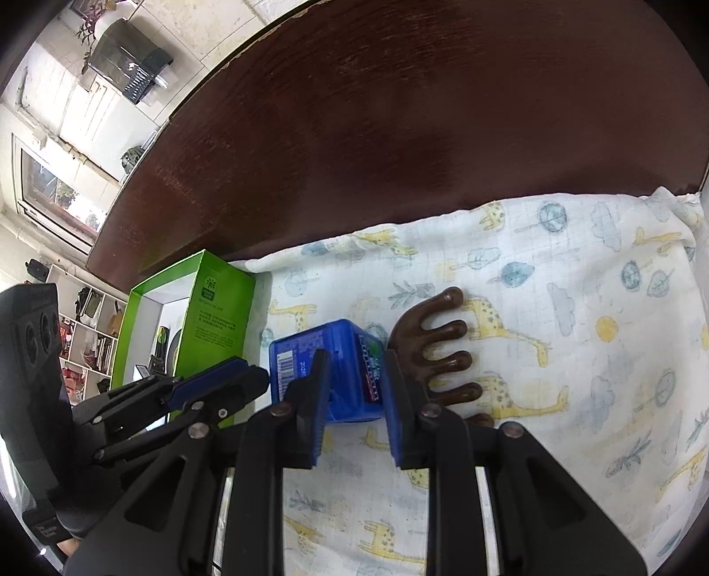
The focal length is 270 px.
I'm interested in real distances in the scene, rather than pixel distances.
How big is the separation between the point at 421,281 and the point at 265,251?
139 millimetres

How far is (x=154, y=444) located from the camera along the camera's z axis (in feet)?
0.241

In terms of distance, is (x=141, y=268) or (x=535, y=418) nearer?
(x=535, y=418)

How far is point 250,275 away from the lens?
271 mm

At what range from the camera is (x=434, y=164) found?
0.133 m

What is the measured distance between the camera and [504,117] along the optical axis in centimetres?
9.7

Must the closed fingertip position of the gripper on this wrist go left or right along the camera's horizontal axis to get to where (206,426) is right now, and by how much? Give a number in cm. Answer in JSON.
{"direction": "left", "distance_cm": 4.8}

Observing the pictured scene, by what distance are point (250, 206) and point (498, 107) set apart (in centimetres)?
16.9

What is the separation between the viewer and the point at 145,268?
29.8cm

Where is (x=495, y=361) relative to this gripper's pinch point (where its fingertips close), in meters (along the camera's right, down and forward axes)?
(0.079, 0.005, 0.010)

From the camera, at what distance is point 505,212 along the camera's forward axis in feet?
0.470

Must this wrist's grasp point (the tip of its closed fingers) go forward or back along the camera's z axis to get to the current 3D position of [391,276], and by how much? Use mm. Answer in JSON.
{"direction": "forward", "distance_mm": 67}

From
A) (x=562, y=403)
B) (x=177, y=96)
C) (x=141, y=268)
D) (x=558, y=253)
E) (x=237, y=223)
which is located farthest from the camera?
(x=177, y=96)

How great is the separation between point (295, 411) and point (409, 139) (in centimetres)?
13.2

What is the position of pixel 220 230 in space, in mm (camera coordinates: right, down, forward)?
(-118, -51, 210)

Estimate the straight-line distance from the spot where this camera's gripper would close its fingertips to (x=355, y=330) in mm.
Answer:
19

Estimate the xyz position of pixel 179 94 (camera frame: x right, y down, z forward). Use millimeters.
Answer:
(-494, -544, 481)

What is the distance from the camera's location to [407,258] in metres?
0.194

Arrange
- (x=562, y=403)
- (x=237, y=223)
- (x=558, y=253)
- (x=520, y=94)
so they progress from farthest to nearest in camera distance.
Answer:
(x=237, y=223) → (x=558, y=253) → (x=562, y=403) → (x=520, y=94)

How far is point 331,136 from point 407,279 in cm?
10.8

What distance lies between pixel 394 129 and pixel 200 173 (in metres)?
0.128

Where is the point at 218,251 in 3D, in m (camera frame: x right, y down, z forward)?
(-0.136, -0.038, 0.241)

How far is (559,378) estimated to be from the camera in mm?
116

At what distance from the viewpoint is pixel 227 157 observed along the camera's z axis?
139mm

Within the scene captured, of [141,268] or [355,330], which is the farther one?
[141,268]

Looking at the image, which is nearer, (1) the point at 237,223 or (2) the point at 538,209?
(2) the point at 538,209

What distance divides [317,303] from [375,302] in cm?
5.2
